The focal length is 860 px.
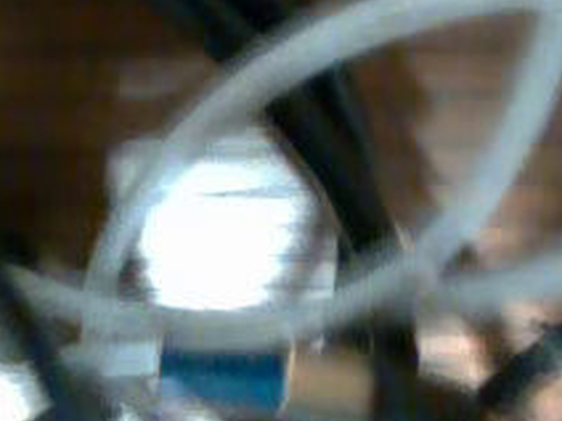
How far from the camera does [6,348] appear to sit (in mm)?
100

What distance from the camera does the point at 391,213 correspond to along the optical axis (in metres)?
0.103

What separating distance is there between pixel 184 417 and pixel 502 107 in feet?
0.181

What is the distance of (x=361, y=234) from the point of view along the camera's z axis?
0.099 meters

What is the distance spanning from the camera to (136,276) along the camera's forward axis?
0.102m

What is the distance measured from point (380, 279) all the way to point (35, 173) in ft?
0.136

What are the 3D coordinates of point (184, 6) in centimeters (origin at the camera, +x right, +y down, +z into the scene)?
(-0.9, -2.0, 8.4)

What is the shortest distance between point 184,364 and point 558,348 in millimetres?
51

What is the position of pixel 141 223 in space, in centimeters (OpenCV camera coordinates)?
(-1.5, 0.1, 9.7)

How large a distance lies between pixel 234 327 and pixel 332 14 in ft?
0.130

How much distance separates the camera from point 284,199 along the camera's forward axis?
0.100 metres

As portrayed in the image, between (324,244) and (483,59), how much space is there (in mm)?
29

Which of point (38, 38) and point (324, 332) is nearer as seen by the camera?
point (38, 38)

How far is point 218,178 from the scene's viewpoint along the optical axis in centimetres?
9.7

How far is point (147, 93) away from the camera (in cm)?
9.0

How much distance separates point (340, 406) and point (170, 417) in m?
0.022

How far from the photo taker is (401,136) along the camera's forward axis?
9.8 cm

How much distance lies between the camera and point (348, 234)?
0.099 meters

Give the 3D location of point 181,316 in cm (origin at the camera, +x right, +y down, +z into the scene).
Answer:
(-1.1, 1.2, 10.3)
